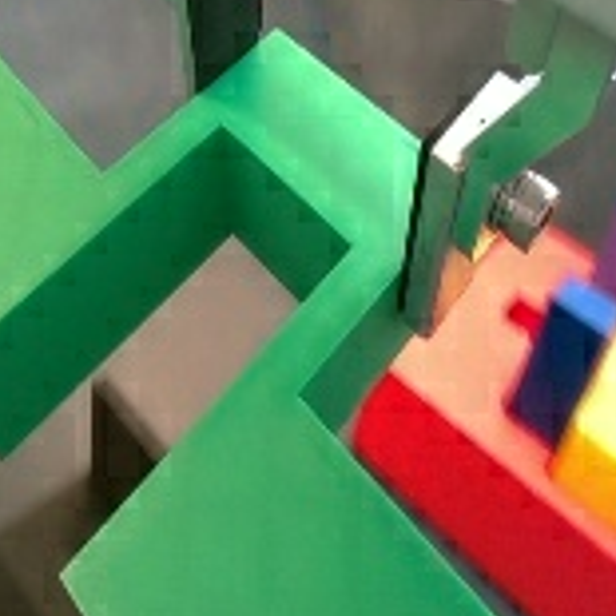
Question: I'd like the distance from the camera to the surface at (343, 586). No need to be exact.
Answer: 10cm.

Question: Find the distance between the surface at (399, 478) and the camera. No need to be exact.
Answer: 34cm.

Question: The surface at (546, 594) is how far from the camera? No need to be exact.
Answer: 30cm.

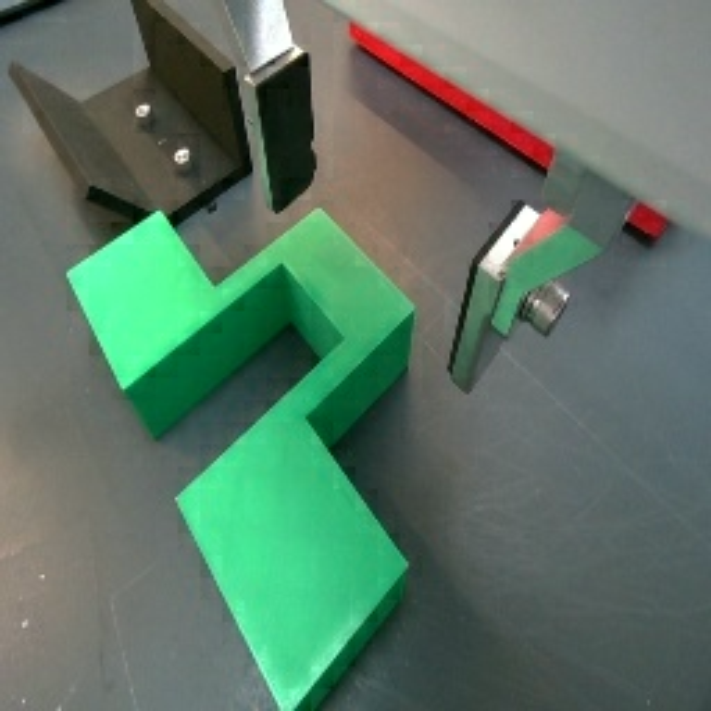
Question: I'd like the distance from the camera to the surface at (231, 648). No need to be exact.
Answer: 14cm.

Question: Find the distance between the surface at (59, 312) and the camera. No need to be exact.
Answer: 21cm.

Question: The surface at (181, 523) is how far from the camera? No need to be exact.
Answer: 16cm.

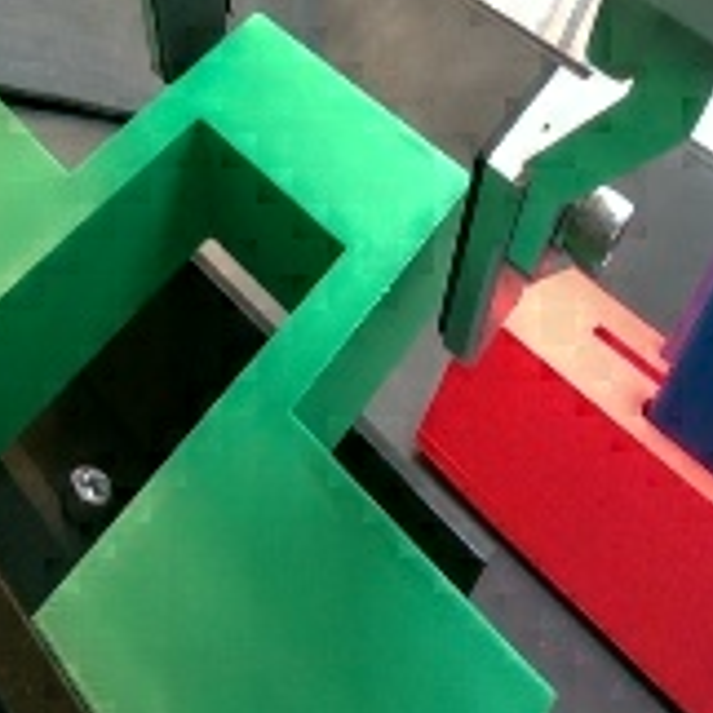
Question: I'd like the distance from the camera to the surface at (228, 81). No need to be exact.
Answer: 15cm.

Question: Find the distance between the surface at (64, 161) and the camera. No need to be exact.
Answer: 30cm.

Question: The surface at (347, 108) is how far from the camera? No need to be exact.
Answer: 15cm.

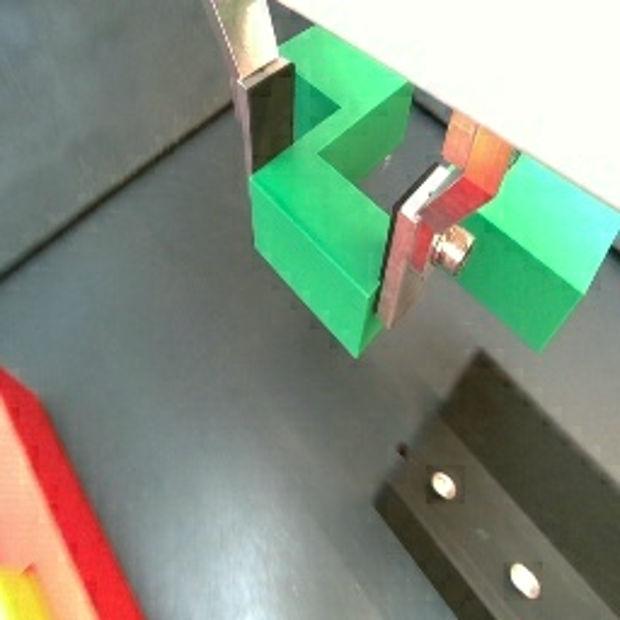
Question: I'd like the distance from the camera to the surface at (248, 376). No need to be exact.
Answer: 25cm.

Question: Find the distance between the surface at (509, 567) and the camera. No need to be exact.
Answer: 20cm.

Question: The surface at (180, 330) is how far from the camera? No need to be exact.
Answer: 27cm.

